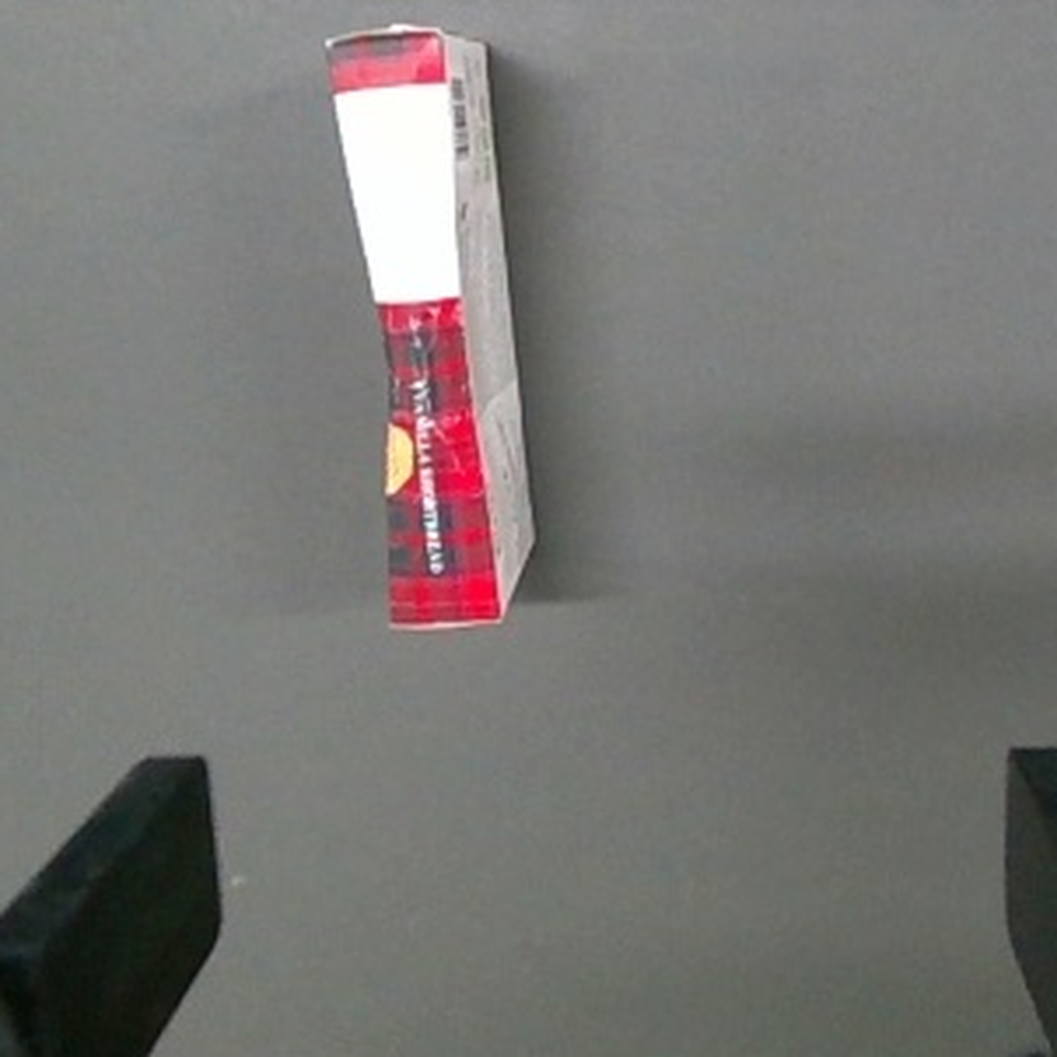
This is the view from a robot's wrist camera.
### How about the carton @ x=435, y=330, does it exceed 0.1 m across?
no

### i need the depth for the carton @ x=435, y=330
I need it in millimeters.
approx. 479 mm

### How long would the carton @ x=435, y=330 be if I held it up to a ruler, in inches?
approx. 8.5 in

